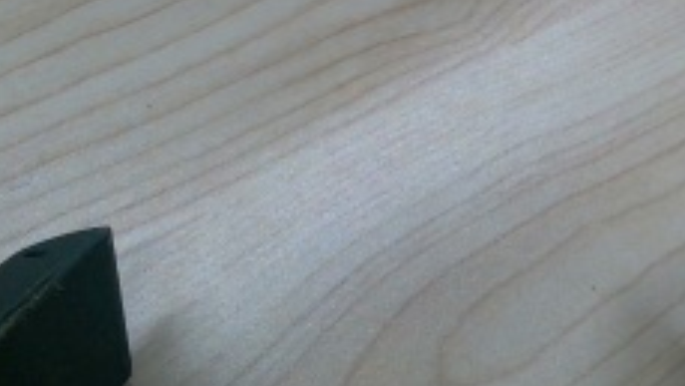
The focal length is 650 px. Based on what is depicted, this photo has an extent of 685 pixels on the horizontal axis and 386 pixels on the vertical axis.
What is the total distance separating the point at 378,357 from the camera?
0.340 feet

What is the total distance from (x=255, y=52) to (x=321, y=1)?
0.020 metres

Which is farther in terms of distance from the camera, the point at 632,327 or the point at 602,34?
the point at 602,34

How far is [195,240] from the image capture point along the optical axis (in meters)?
0.115

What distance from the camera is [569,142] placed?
126mm

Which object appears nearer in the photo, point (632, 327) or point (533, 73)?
point (632, 327)

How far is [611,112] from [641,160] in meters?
0.012

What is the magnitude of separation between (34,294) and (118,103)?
0.065 meters

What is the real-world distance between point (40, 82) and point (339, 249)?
0.233 ft

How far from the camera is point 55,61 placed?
0.451 ft

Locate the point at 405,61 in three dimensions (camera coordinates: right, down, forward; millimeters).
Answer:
(13, -27, 137)

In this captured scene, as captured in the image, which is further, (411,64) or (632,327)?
(411,64)

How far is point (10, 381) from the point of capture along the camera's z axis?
0.223 feet

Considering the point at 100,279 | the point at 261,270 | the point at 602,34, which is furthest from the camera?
the point at 602,34

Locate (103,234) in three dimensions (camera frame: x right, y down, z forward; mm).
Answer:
(-33, 6, 91)

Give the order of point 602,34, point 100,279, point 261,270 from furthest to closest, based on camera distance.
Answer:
point 602,34 > point 261,270 > point 100,279

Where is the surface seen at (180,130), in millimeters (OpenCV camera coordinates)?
(-31, -12, 128)

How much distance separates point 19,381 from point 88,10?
3.86 inches

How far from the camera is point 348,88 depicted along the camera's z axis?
0.437ft

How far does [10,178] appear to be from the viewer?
4.84 inches

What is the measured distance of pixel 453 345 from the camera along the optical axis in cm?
10.4

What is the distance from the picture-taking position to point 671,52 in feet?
0.451
